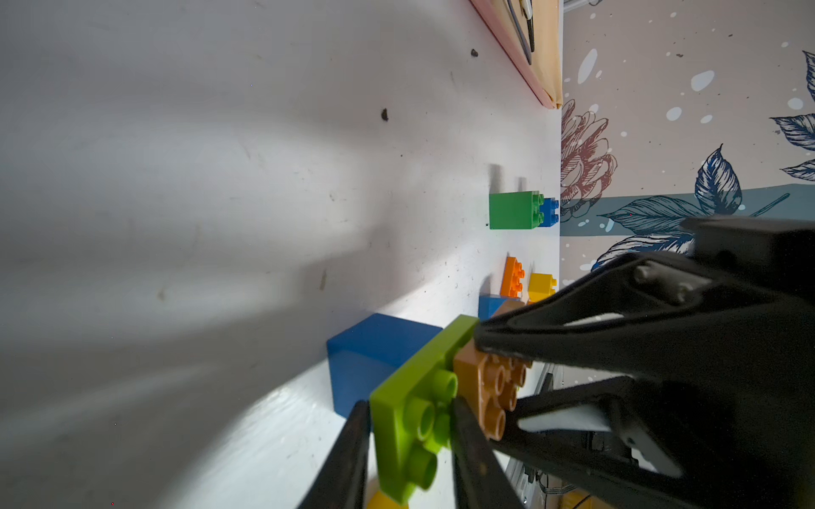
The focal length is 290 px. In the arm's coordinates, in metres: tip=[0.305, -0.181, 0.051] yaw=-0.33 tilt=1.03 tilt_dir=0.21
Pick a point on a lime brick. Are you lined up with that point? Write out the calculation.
Lime brick: at (414, 397)
Going straight down, the gripper lands at: (350, 388)
Error right in the image ≈ -0.008 m (measured in the arm's xy plane; from this camera angle, the point appears right of the landing spot)
Error up in the image ≈ 0.009 m (measured in the arm's xy plane; from this camera angle, the point appears below the landing spot)
Image right, in the arm's axes = (cos(yaw), sin(yaw)) = (cos(-0.33), sin(-0.33)) = (0.946, -0.324)
Image up, in the arm's axes = (-sin(yaw), cos(yaw)) = (0.324, 0.946)
Move = error right * image right + error up * image up = -0.008 * (0.946, -0.324) + 0.009 * (0.324, 0.946) = (-0.005, 0.011) m
New position = tip + move = (0.305, -0.181) + (-0.005, 0.011) = (0.300, -0.170) m
Distance to move = sqrt((-0.005)^2 + 0.011^2) = 0.012 m
Lined up (within 0.02 m)? 0.012 < 0.02, so yes
